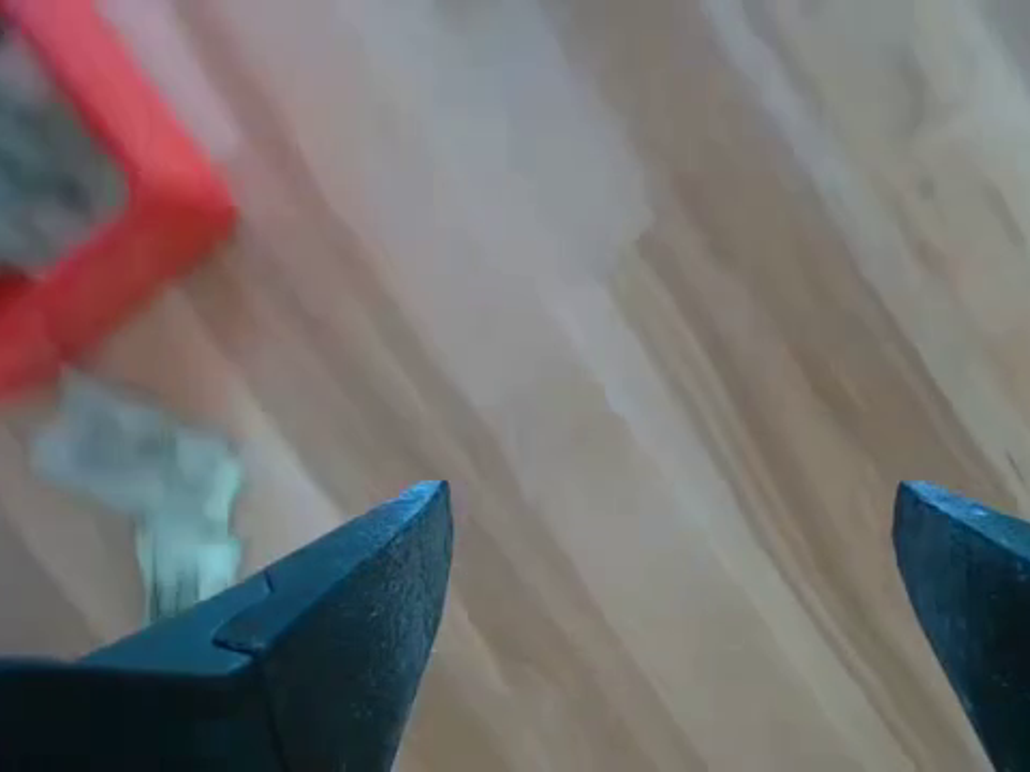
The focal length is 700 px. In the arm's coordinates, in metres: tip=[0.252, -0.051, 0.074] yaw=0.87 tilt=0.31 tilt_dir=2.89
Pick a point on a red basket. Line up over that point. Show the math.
Red basket: pixel (26, 318)
Spot straight below the gripper: (696, 431)
Error right in the image ~ -0.143 m
Error up in the image ~ 0.030 m
Image right, in the arm's axes = (cos(yaw), sin(yaw)) = (cos(0.87), sin(0.87)) = (0.645, 0.764)
Image up, in the arm's axes = (-sin(yaw), cos(yaw)) = (-0.764, 0.645)
Move = error right * image right + error up * image up = -0.143 * (0.645, 0.764) + 0.030 * (-0.764, 0.645) = (-0.115, -0.090) m
Target = tip + move = (0.252, -0.051) + (-0.115, -0.090) = (0.137, -0.141) m
Length of the move = sqrt((-0.115)**2 + (-0.090)**2) = 0.146 m
Lined up before moving (within 0.02 m)? 0.146 >= 0.02, so no
